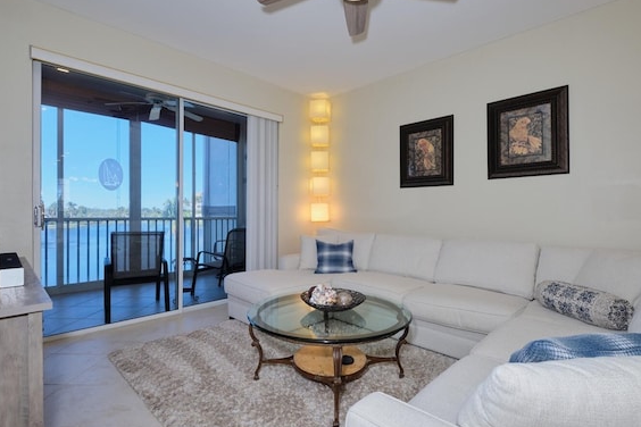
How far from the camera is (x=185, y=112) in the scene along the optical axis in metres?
3.47

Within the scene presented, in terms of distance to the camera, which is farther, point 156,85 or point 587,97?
point 156,85

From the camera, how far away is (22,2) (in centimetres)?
243

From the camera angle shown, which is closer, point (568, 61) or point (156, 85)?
point (568, 61)

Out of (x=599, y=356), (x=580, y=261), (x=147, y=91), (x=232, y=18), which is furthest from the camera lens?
(x=147, y=91)

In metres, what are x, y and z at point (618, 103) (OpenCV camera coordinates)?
(2.17, -0.80, 2.36)

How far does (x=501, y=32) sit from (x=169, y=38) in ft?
9.70

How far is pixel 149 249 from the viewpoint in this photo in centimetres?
329

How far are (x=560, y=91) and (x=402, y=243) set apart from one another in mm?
1811

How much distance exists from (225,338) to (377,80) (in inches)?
126

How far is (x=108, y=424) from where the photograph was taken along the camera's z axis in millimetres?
1678

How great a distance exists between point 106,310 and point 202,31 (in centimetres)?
267

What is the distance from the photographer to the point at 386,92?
380cm

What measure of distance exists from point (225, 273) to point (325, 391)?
235cm

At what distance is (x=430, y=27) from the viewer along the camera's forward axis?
2.75 meters

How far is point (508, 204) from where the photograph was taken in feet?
9.57

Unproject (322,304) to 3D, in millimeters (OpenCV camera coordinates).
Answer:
(11, 553, 1998)

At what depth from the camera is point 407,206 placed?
3653 millimetres

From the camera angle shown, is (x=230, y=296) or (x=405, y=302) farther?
(x=230, y=296)

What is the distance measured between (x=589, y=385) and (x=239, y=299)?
9.06 feet

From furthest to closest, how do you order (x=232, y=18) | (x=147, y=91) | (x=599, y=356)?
1. (x=147, y=91)
2. (x=232, y=18)
3. (x=599, y=356)

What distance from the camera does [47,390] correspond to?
6.51 feet

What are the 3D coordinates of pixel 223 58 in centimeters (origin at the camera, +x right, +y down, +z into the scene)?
(-100, -160, 339)
